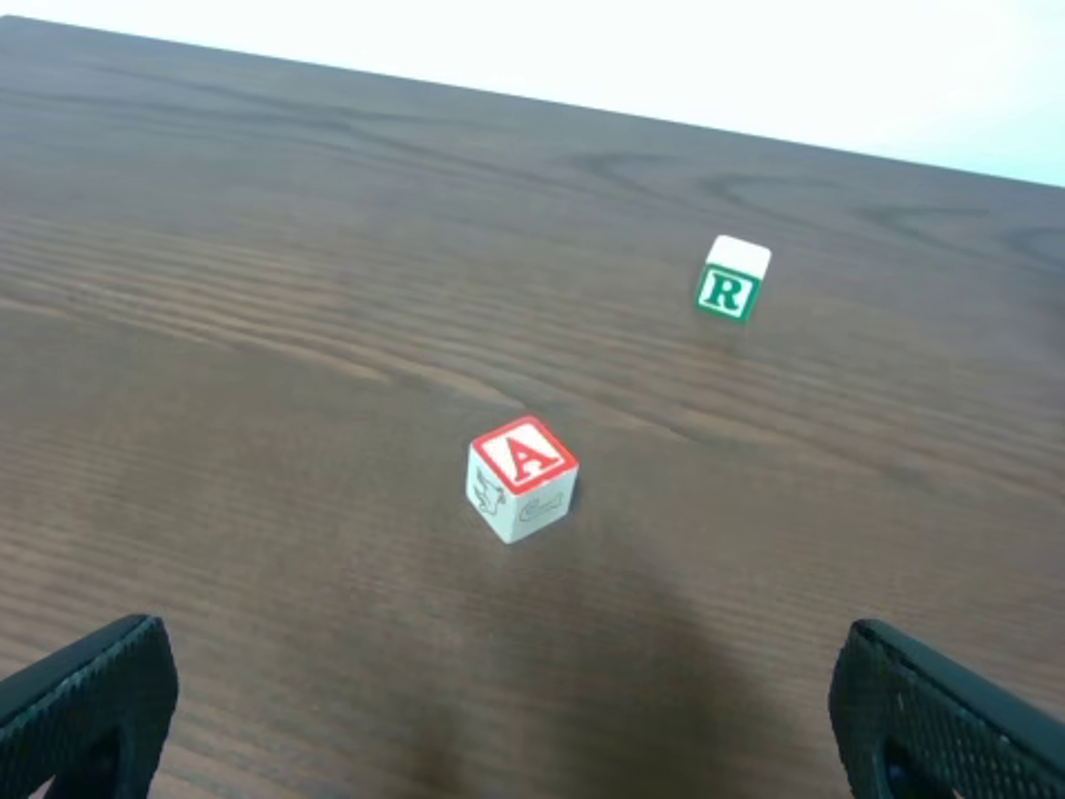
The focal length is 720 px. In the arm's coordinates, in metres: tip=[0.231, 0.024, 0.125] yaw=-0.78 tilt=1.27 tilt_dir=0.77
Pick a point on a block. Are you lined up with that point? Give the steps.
Block: pixel (524, 464)
Spot straight below the gripper: below the picture
Error right in the picture: about 0.019 m
Error up in the picture: about 0.129 m
Picture right, in the arm's axes = (cos(yaw), sin(yaw)) = (cos(-0.78), sin(-0.78)) = (0.711, -0.703)
Picture up, in the arm's axes = (-sin(yaw), cos(yaw)) = (0.703, 0.711)
Move = error right * picture right + error up * picture up = 0.019 * (0.711, -0.703) + 0.129 * (0.703, 0.711) = (0.104, 0.078) m
Goal = tip + move = (0.231, 0.024) + (0.104, 0.078) = (0.335, 0.102) m
Length of the move = sqrt(0.104^2 + 0.078^2) = 0.130 m
Lined up (within 0.02 m)? 0.130 >= 0.02, so no
